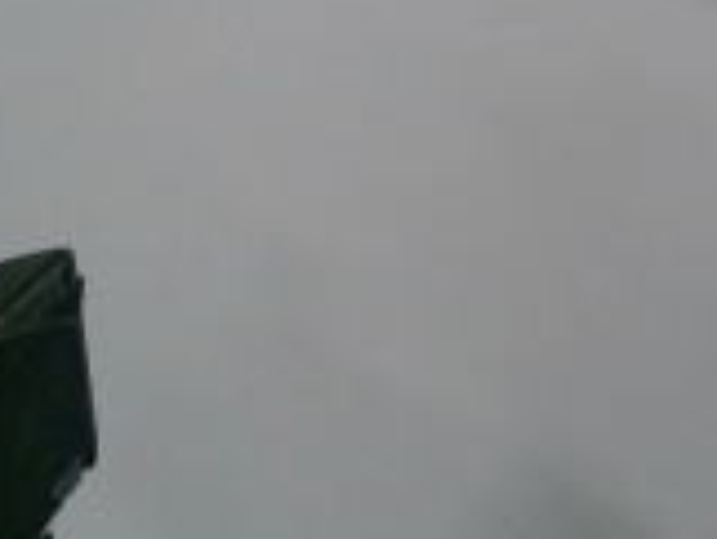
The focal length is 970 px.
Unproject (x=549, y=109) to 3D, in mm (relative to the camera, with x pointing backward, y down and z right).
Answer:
(-197, -33, 40)

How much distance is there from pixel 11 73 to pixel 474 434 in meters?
0.13

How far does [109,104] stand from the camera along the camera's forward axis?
0.699 feet

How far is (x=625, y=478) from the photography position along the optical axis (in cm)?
15.3

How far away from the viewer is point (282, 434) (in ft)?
0.54

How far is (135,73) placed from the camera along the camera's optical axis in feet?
0.71

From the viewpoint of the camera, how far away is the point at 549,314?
0.17 metres

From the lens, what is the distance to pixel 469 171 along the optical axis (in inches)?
7.52

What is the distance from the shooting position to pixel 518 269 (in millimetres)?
177

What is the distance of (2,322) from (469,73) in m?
0.14

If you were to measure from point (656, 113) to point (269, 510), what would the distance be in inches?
4.27

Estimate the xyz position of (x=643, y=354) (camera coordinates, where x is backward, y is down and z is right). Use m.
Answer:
(-0.165, 0.015, 0.050)

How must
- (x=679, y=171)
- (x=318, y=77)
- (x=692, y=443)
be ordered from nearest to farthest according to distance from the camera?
(x=692, y=443), (x=679, y=171), (x=318, y=77)

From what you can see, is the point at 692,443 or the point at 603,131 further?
the point at 603,131

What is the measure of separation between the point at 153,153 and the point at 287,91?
0.101ft

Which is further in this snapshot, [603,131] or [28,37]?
[28,37]

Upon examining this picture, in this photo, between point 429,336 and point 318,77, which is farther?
point 318,77

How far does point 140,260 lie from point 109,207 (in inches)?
0.61

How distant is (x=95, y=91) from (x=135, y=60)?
1.2 centimetres

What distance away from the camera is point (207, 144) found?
20.3cm

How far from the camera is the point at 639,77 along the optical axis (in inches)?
7.83

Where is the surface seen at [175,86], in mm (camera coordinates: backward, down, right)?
(-214, -40, -39)

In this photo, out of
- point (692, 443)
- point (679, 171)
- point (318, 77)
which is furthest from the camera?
point (318, 77)
